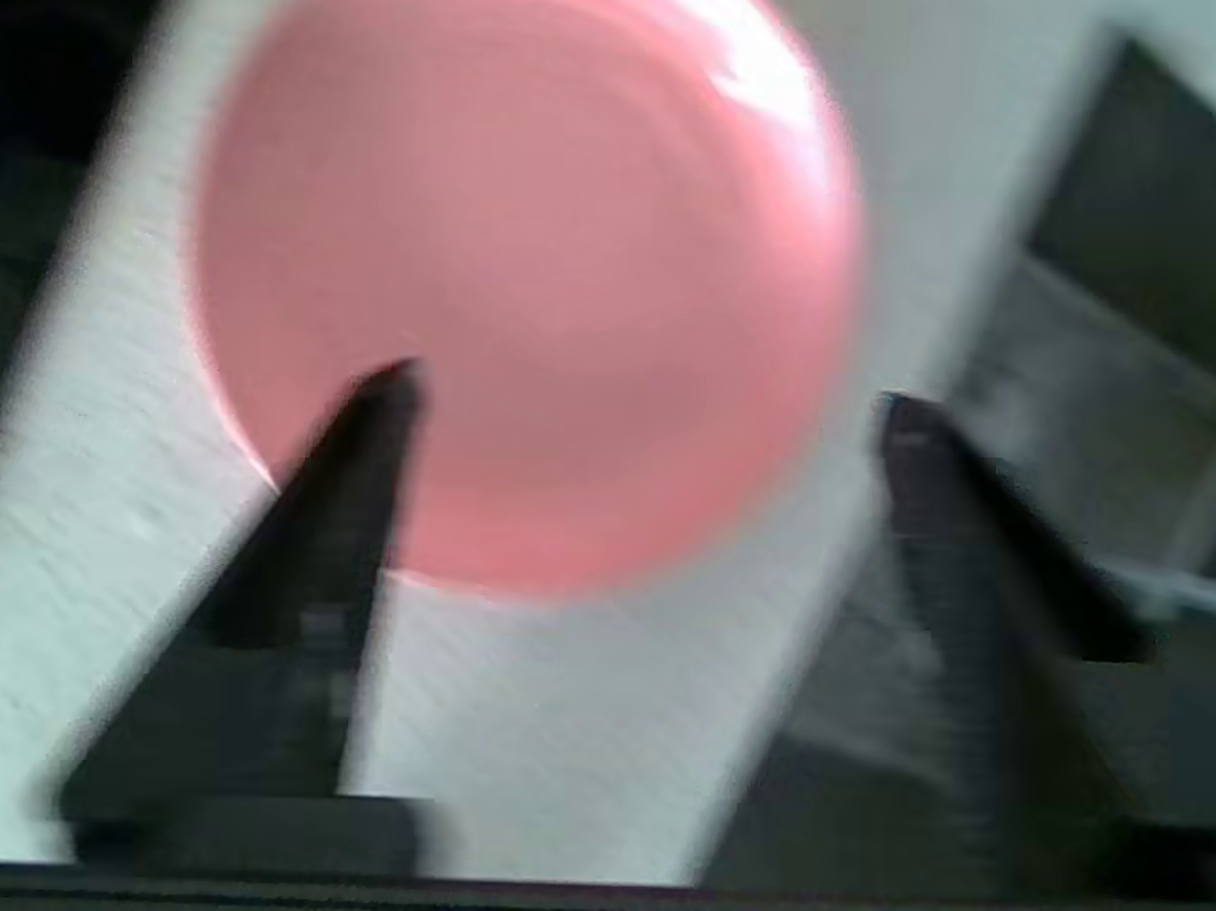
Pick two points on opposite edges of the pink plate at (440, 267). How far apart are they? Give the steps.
Real size ≈ 20.5 cm
Edges: (196, 267), (854, 267)
Size in pixels = 854 - 196 = 658 px
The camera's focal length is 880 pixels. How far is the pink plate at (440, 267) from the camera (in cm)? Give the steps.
Depth = focal length · real size / size in pixels = 880 · 20.5 / 658 = 27.4 cm
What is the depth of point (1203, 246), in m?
0.509
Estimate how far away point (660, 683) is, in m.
0.321
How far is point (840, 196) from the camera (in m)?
0.286
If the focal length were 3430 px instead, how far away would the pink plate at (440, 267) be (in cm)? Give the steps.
Depth = focal length · real size / size in pixels = 3430 · 20.5 / 658 = 106.9 cm
